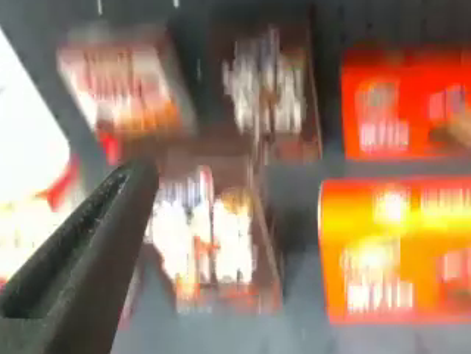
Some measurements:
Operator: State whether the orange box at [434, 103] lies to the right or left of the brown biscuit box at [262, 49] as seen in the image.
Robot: right
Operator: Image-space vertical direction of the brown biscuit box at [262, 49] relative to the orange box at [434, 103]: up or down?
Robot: up
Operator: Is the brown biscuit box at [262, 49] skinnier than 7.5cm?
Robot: no
